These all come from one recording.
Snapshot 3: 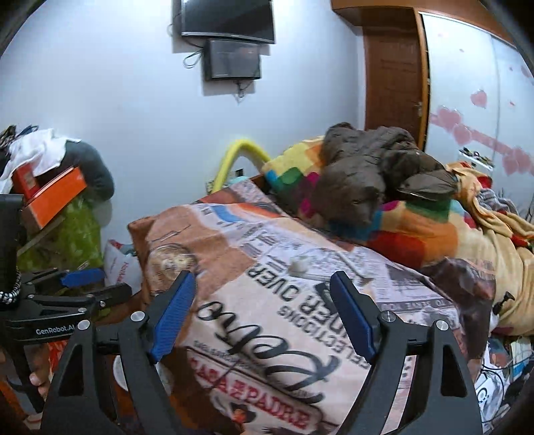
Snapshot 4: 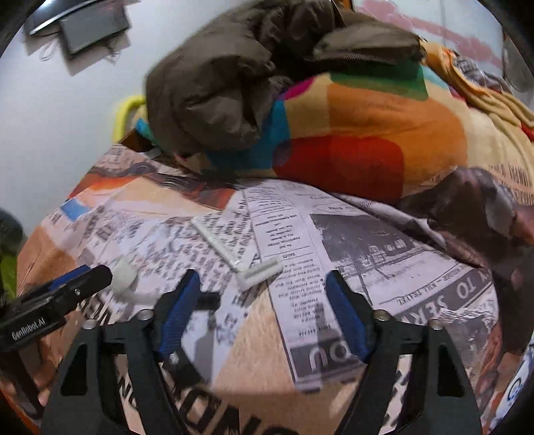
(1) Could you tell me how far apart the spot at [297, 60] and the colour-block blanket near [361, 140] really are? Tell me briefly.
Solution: Best guess: 6.7 inches.
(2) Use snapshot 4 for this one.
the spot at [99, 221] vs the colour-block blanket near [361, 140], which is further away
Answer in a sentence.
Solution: The spot at [99, 221] is further.
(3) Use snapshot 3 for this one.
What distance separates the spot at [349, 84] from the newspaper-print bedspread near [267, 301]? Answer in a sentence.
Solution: I'd say 105.2 inches.
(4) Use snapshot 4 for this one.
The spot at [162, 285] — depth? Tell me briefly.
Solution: Estimated at 6.9 inches.
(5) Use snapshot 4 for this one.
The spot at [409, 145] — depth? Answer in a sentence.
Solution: The camera is 6.9 inches from the spot at [409, 145].
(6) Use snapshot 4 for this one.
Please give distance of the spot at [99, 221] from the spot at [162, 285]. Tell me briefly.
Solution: Just about 8.3 inches.
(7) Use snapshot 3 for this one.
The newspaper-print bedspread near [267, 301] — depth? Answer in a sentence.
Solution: Its depth is about 14.4 inches.
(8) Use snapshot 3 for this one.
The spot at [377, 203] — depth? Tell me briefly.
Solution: About 19.1 inches from the camera.
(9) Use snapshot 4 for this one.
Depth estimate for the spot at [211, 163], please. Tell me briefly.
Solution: Estimated at 13.9 inches.
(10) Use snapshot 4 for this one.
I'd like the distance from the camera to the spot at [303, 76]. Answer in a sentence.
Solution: The depth is 9.9 inches.
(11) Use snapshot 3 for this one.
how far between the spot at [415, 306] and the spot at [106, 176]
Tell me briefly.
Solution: Straight line: 48.5 inches.
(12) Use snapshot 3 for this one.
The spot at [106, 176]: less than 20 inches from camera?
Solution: nope
